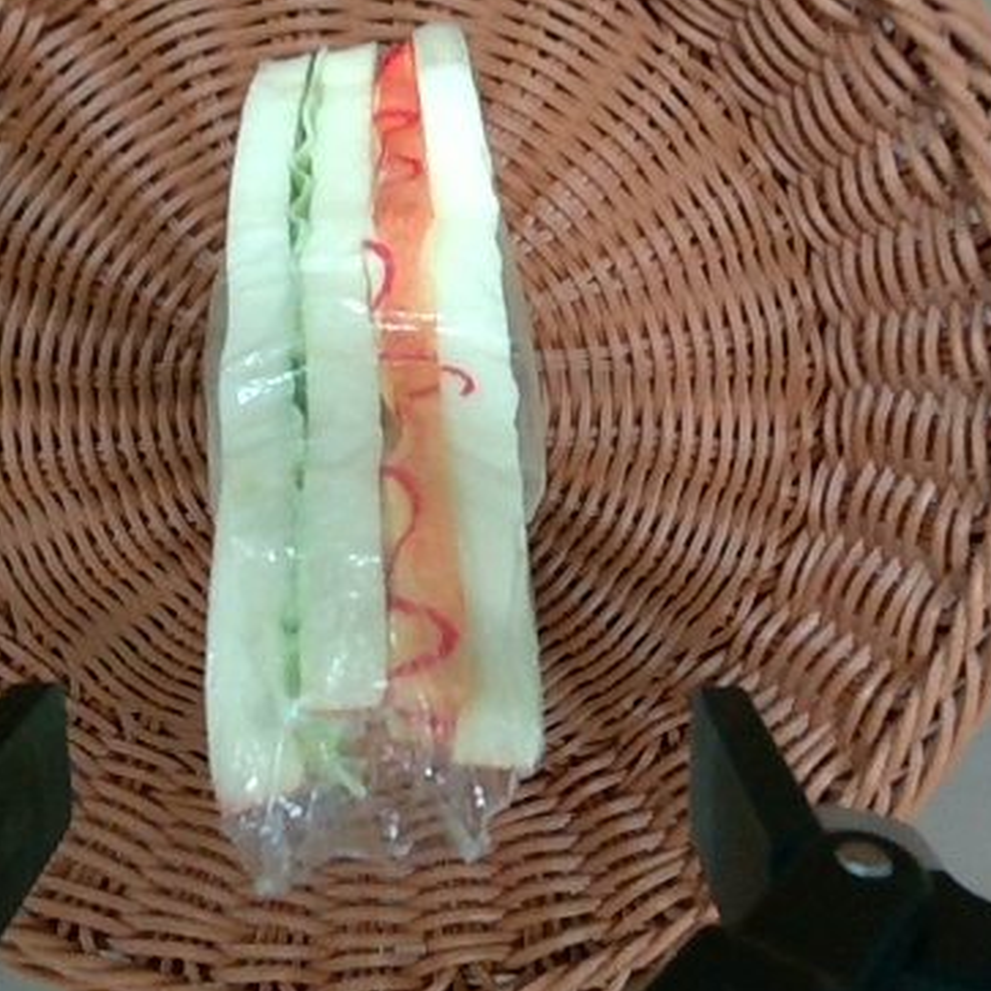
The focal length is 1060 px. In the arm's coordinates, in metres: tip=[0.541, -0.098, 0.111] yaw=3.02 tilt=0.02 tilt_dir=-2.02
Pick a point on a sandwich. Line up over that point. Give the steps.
Sandwich: at (380, 435)
Spot straight below the gripper: (387, 702)
Offset right in the picture ≈ 0.000 m
Offset up in the picture ≈ 0.041 m
Picture right, in the arm's axes = (cos(yaw), sin(yaw)) = (cos(3.02), sin(3.02)) = (-0.993, 0.121)
Picture up, in the arm's axes = (-sin(yaw), cos(yaw)) = (-0.121, -0.993)
Move = offset right × picture right + offset up × picture up = 0.000 × (-0.993, 0.121) + 0.041 × (-0.121, -0.993) = (-0.005, -0.041) m
New position = tip + move = (0.541, -0.098) + (-0.005, -0.041) = (0.536, -0.139) m
Distance to move = √((-0.005)² + (-0.041)²) = 0.041 m
Lined up already (within 0.02 m)? 0.041 ≥ 0.02, so no
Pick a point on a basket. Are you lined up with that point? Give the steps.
Basket: at (814, 241)
Spot straight below the gripper: (387, 702)
Offset right in the picture ≈ 0.096 m
Offset up in the picture ≈ 0.065 m
Picture right, in the arm's axes = (cos(yaw), sin(yaw)) = (cos(3.02), sin(3.02)) = (-0.993, 0.121)
Picture up, in the arm's axes = (-sin(yaw), cos(yaw)) = (-0.121, -0.993)
Move = offset right × picture right + offset up × picture up = 0.096 × (-0.993, 0.121) + 0.065 × (-0.121, -0.993) = (-0.103, -0.053) m
New position = tip + move = (0.541, -0.098) + (-0.103, -0.053) = (0.438, -0.151) m
Distance to move = √((-0.103)² + (-0.053)²) = 0.116 m
Lined up (within 0.02 m)? 0.116 ≥ 0.02, so no
